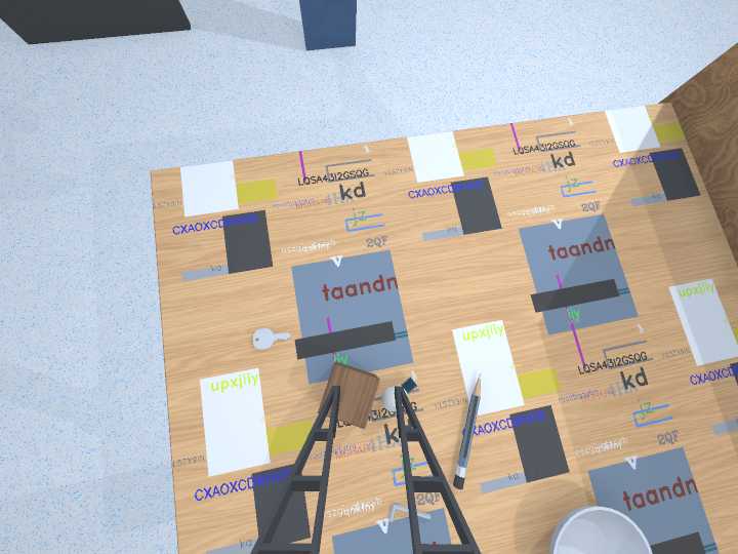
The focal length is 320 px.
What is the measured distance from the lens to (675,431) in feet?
1.289

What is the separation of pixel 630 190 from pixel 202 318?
0.593 meters

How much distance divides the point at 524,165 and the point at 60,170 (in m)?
1.582

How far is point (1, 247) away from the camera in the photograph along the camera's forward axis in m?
1.140

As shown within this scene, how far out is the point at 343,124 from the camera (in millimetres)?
1325

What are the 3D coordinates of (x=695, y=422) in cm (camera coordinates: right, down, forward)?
(40.0, 17.8, 39.7)

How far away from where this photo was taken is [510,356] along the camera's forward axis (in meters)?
0.397

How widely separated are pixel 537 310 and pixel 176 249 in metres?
0.456

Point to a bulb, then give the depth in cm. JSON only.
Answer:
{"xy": [390, 394], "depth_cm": 35.6}

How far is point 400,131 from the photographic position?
52.59 inches

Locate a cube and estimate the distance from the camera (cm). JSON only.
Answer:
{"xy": [353, 393], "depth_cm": 32.9}

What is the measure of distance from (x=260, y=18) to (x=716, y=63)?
5.180 feet

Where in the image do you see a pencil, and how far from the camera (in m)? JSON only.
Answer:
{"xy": [467, 436], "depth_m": 0.366}

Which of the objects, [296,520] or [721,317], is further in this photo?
[721,317]

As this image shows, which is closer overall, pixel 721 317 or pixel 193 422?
pixel 193 422

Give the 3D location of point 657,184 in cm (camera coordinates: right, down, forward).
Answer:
(40.9, -13.2, 45.8)

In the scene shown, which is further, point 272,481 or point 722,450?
point 722,450

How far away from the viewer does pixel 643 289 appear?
426 millimetres

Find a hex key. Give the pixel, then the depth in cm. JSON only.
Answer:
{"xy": [404, 509], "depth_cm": 35.2}

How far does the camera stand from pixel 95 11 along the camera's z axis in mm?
1228

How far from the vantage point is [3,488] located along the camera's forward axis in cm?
100.2
